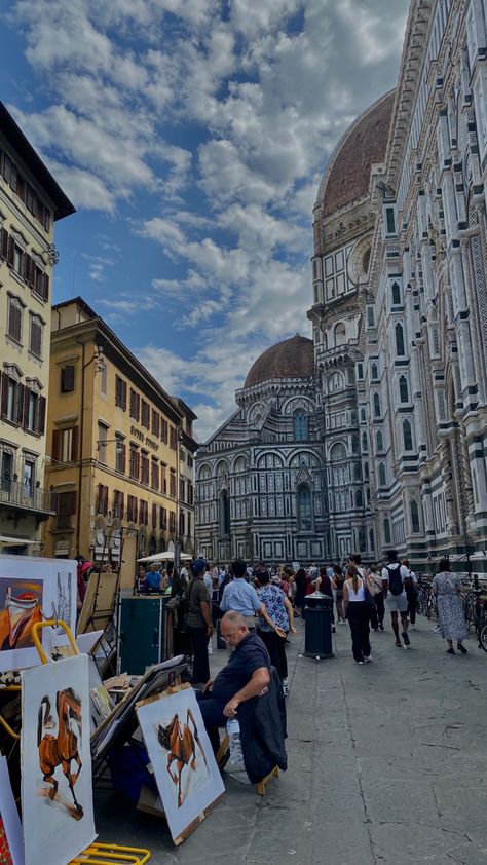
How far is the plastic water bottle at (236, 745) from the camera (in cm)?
525.4
